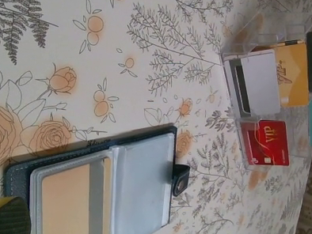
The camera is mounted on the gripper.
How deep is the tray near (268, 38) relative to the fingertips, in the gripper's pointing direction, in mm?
Approximately 264 mm.
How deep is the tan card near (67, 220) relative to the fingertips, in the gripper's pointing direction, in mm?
Approximately 82 mm.
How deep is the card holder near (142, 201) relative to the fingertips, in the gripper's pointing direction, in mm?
Approximately 132 mm.
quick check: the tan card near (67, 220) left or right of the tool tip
I'd say left.
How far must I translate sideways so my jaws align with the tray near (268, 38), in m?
Maybe 0.103 m to the right.
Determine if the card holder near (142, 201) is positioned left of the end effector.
yep
